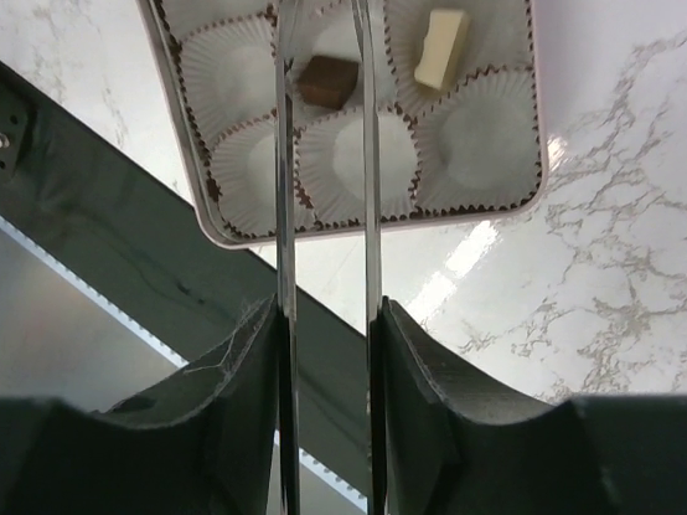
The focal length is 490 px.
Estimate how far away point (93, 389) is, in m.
0.425
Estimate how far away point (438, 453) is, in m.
0.064
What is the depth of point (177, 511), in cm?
5.8
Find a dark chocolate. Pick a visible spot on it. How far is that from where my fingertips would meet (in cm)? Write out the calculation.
Where the fingertips would meet: pixel (329, 309), depth ~ 14.9 cm
Dark chocolate: pixel (329, 80), depth ~ 25.3 cm
Ahead = object depth - fingertip depth = 25.3 - 14.9 = 10.4 cm
Right of the fingertips ~ -0.2 cm
Down from the fingertips ~ -10.5 cm
Distance = sqrt(ahead**2 + right**2 + down**2) = sqrt(10.4**2 + (-0.2)**2 + (-10.5)**2) = 14.8 cm
